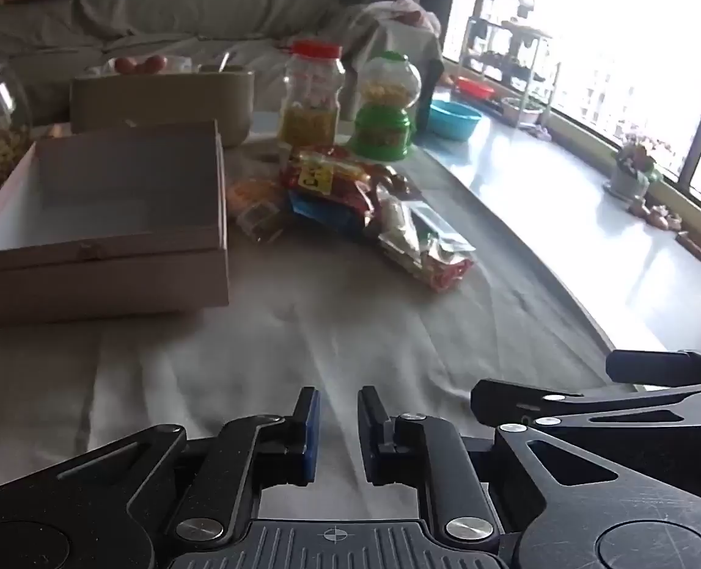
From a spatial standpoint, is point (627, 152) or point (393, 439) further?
point (627, 152)

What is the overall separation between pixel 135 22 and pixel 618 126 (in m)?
2.990

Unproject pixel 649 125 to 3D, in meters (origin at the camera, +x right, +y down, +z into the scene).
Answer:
(1.977, -1.044, 2.425)

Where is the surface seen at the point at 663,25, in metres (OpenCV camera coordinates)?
(2.011, -1.644, 2.068)

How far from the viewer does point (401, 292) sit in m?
0.422

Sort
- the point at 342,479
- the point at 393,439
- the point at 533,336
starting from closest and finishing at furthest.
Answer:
1. the point at 393,439
2. the point at 342,479
3. the point at 533,336

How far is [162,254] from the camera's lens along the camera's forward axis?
1.027ft

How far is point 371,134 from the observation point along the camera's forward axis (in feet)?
2.086

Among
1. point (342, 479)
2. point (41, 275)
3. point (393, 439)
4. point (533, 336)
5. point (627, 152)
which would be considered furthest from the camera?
point (627, 152)

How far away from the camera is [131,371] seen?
0.294 m

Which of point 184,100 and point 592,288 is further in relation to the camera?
point 592,288

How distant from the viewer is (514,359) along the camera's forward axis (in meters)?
0.364

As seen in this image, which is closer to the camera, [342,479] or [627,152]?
[342,479]

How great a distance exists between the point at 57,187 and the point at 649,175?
116.49 inches

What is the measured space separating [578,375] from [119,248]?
38.0cm

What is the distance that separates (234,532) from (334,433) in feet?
0.749

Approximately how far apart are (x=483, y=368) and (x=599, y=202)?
2606 millimetres

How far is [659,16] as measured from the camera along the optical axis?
6.781ft

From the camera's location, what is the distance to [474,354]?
0.363 metres

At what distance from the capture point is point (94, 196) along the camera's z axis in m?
0.473

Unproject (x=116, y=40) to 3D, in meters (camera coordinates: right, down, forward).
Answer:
(-1.060, -1.124, 1.691)

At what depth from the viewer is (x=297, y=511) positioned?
231 mm

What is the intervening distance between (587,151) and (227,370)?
10.711 ft
